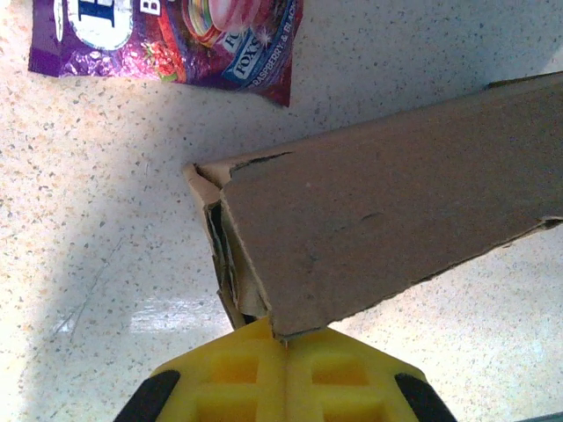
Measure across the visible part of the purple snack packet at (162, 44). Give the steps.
Real span ≈ 15.4 cm
Edge pixels: (32, 35), (292, 53)
Span in the image = √((292 − 32)² + (53 − 35)²) = 261 px
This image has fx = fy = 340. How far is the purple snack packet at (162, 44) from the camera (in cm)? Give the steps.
Distance = focal length × real span / span in the image = 340 × 15.4 / 261 = 20.1 cm
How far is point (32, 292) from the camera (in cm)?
23.4
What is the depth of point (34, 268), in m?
0.23
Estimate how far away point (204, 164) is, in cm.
23.9
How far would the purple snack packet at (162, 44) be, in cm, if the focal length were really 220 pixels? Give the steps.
Distance = focal length × real span / span in the image = 220 × 15.4 / 261 = 13.0 cm
